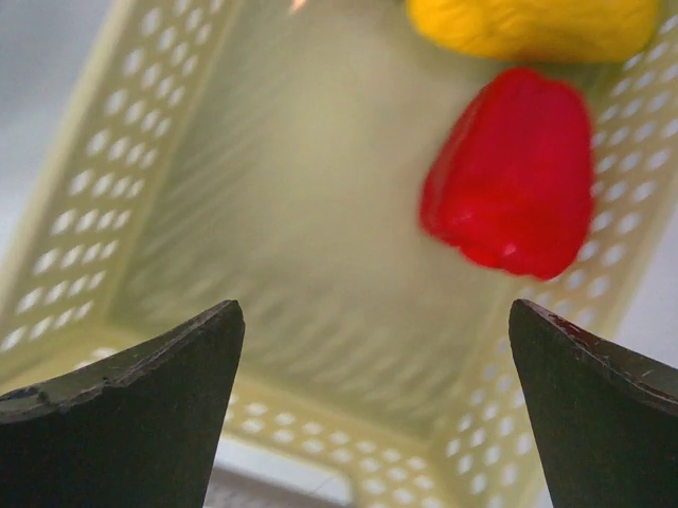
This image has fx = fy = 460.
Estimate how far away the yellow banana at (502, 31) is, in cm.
21.7
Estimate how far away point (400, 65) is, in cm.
23.3
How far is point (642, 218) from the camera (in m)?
0.189
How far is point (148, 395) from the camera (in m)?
0.087
